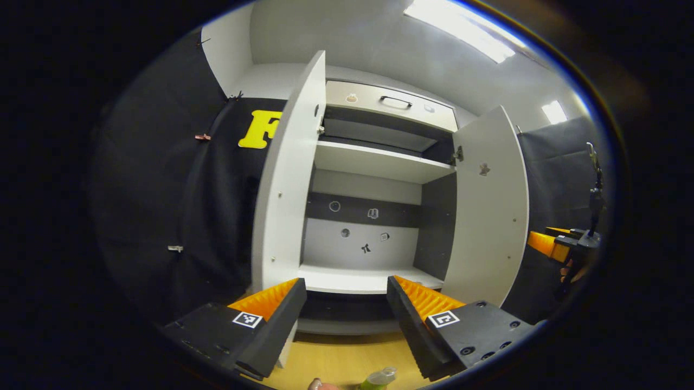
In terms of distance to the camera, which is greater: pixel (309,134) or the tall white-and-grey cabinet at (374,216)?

the tall white-and-grey cabinet at (374,216)

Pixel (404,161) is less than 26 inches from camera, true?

yep

